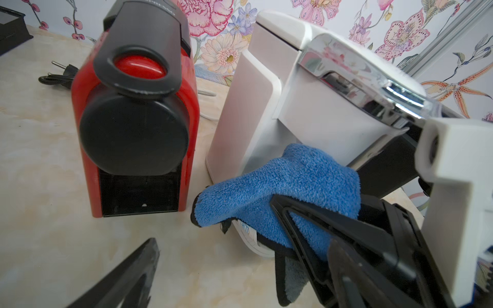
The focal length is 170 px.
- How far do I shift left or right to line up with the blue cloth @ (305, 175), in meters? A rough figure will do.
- right 0.04 m
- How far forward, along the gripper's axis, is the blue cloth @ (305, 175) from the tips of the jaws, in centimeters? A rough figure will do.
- 4 cm
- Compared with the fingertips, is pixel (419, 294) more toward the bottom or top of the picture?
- bottom
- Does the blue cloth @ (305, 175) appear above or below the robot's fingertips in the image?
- above
